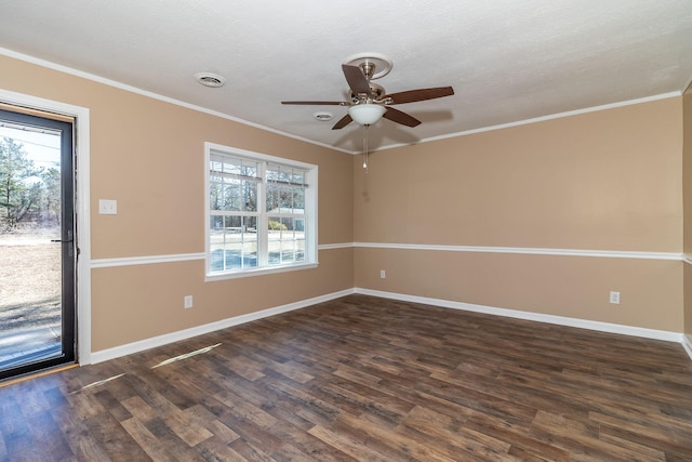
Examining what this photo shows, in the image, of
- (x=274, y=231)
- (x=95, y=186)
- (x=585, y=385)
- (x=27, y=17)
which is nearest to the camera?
(x=27, y=17)

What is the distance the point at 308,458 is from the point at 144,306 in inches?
90.7

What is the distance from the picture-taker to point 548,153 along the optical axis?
394 centimetres

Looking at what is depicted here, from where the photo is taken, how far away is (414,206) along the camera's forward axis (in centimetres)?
505

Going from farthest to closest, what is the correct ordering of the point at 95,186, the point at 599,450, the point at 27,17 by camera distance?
the point at 95,186 → the point at 27,17 → the point at 599,450

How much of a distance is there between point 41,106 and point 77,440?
7.96 ft

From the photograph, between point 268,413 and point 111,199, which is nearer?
point 268,413

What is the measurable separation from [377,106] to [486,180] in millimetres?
2582

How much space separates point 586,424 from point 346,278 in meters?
3.90

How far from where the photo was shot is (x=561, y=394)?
2295 millimetres

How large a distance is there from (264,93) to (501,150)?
3.01 metres

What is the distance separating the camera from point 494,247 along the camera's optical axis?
14.3 feet

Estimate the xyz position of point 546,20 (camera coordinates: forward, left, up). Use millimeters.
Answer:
(2078, -1259, 1324)

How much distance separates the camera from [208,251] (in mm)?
3680

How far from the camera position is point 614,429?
191cm

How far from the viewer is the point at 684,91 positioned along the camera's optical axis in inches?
123

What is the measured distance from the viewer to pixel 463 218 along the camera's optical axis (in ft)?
15.1

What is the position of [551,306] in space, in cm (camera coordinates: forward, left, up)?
(394, -245, -90)

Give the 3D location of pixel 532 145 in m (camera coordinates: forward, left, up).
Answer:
(4.05, -2.28, 1.05)

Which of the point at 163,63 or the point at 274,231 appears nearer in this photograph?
the point at 163,63

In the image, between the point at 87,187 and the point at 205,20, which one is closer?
the point at 205,20

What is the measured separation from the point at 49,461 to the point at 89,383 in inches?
35.5

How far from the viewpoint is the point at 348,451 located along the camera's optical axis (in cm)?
174
